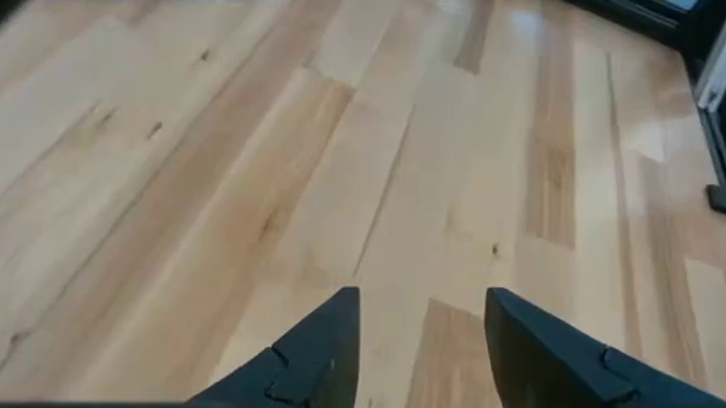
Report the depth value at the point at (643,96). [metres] 0.461 metres
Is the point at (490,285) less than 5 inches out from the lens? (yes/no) No
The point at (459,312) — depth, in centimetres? 25.8 centimetres
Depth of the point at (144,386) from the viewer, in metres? 0.200 metres
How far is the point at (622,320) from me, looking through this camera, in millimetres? 283 millimetres
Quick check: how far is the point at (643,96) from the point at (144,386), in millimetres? 492 millimetres
